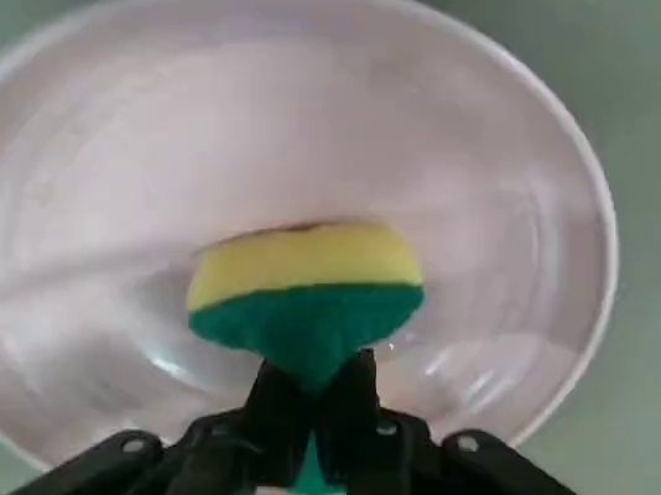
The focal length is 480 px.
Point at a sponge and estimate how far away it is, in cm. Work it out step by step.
Pixel: (306, 293)
Endpoints: (220, 243), (391, 332)
Size in pixels = √((391 - 220)² + (332 - 243)²) = 193 px
Real size ≈ 5.9 cm
Distance from the camera = focal length · real size / size in pixels = 480 · 5.9 / 193 = 14.7 cm
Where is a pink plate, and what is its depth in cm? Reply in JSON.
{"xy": [469, 170], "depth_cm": 13.9}
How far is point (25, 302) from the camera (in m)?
0.145
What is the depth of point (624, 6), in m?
0.126
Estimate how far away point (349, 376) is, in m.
0.127
